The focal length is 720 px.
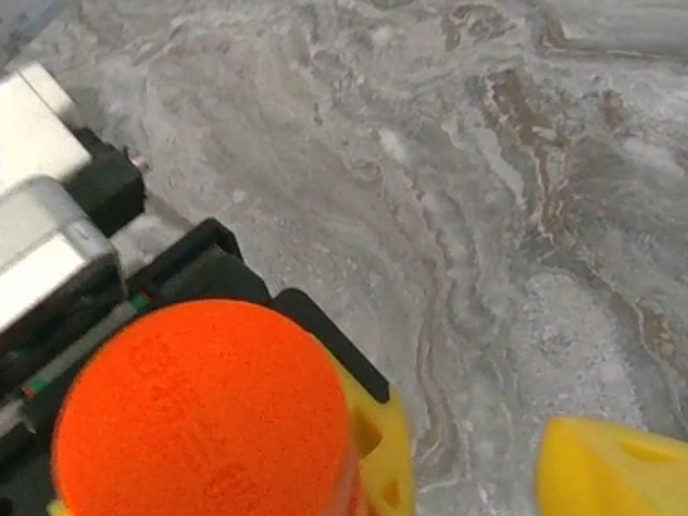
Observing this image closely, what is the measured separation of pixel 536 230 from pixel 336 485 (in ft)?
1.131

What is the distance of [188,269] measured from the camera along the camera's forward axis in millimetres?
207

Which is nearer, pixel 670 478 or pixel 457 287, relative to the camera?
pixel 670 478

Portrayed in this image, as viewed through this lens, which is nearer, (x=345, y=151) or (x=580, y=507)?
(x=580, y=507)

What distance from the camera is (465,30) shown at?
0.531 metres

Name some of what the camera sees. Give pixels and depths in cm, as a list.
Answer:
- cap (199,426): 11.4 cm

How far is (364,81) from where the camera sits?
1.750ft

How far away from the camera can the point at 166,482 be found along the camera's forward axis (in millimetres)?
109

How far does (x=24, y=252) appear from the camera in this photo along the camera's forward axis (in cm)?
13.0

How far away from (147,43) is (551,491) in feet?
2.041

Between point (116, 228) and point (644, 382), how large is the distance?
0.299m

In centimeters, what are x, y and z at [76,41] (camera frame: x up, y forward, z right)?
(21.6, 67.4, -26.7)

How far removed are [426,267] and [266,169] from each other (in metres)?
0.146

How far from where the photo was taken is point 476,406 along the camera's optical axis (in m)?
0.390

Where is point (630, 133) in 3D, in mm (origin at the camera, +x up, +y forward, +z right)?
(76, 449, 171)

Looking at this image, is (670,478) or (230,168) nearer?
(670,478)

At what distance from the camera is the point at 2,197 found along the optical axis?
134 millimetres

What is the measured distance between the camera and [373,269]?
449 millimetres
